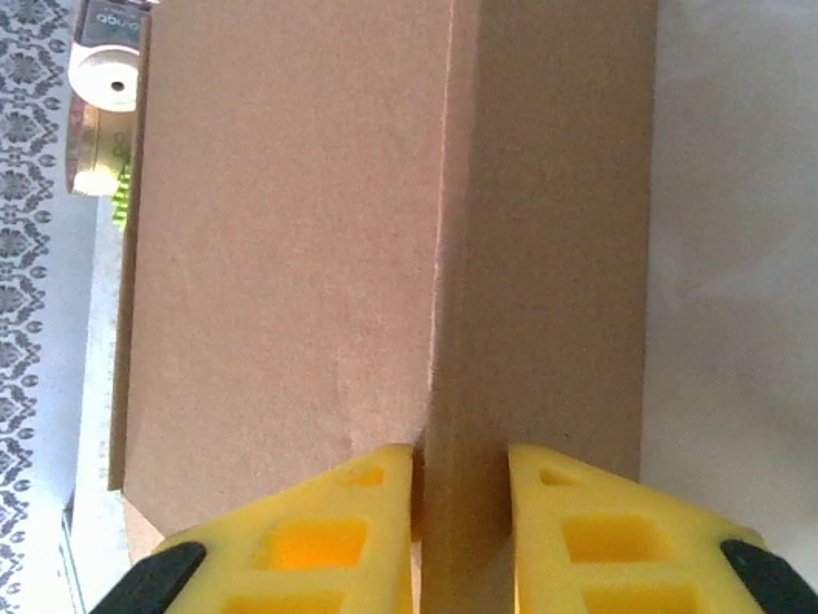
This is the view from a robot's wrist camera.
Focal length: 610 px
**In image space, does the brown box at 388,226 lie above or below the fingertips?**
above

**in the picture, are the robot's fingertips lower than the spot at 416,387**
yes

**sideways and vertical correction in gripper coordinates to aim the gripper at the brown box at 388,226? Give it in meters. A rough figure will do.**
left by 0.01 meters, then up by 0.03 meters

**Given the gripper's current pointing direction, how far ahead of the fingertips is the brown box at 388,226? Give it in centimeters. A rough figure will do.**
~2 centimeters

